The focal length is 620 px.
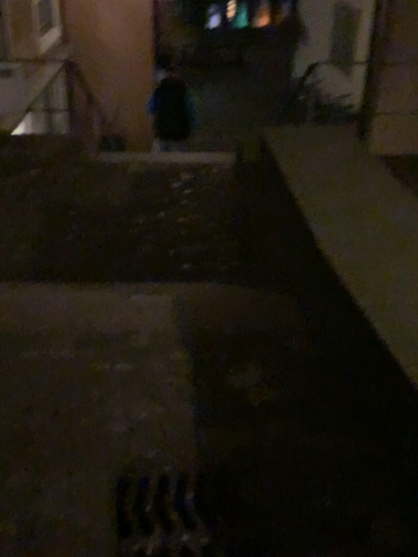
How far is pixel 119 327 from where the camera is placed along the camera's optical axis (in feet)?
7.86

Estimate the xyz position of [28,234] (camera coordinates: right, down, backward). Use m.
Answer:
(-1.31, -0.32, -4.47)

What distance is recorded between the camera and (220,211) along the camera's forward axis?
4.91 meters

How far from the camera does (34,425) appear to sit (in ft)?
6.27

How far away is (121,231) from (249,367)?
8.45 feet

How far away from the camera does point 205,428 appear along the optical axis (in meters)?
1.95

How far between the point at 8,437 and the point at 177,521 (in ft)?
1.90

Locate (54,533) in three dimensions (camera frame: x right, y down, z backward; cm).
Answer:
(-40, 66, -159)

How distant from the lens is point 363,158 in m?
3.09

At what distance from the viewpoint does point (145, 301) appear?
2563mm

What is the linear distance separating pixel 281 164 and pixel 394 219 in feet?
2.21

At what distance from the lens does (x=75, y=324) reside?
2.41 metres

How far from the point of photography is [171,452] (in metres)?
1.87

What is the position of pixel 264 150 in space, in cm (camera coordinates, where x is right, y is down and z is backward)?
(28, -65, -315)

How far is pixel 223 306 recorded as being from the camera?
8.38 feet

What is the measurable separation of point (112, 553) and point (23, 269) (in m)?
2.76
